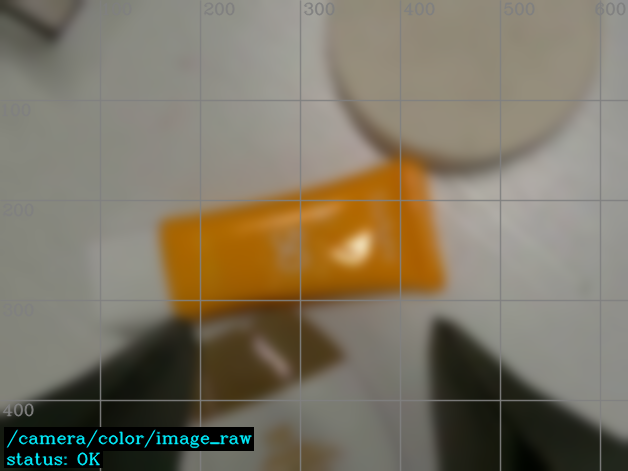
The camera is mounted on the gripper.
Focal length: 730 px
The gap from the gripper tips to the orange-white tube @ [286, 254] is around 9.0 centimetres.
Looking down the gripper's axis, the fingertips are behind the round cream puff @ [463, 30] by 12.4 centimetres.
